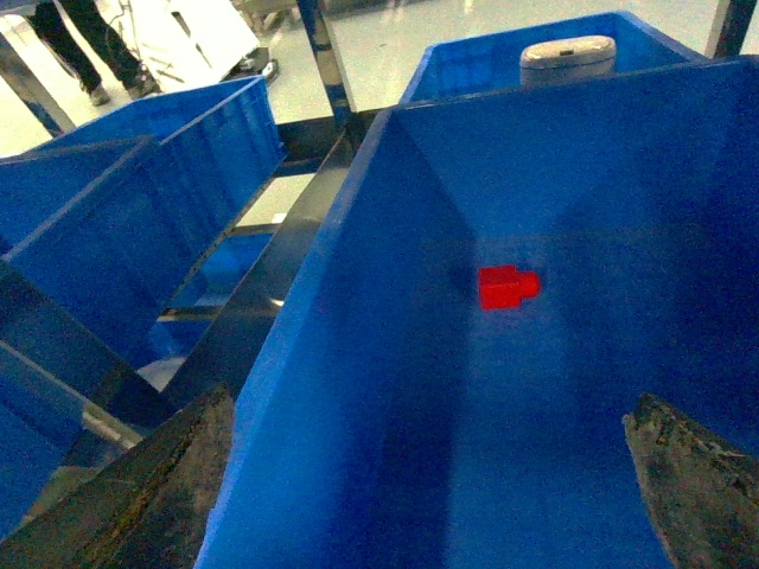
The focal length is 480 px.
- Along the viewing direction, how far away is the red block? Tell me briefly.
- 45.9 cm.
- Quick one: is the red block leftward of the tool tip?
- Nope
